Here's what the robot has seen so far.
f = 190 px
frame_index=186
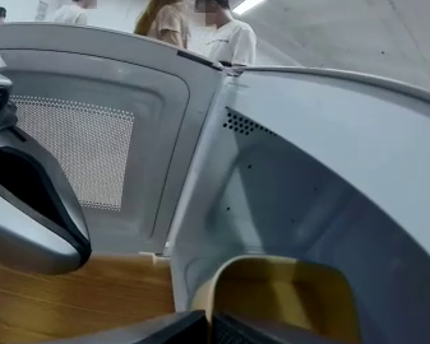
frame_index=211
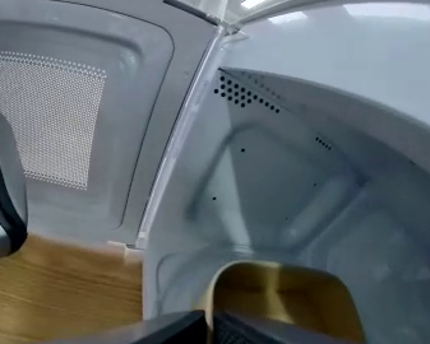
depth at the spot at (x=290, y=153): 19.1 cm
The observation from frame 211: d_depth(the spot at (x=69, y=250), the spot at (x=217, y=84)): 3.9 cm
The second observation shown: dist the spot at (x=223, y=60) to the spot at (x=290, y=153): 10.9 cm
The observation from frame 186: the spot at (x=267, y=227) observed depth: 26.5 cm
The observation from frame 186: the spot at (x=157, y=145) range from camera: 18.3 cm
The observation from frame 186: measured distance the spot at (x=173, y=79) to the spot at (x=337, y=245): 33.1 cm
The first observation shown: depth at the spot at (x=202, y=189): 20.8 cm
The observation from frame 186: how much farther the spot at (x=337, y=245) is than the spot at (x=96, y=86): 12.6 cm
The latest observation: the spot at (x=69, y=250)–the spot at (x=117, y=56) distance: 20.5 cm
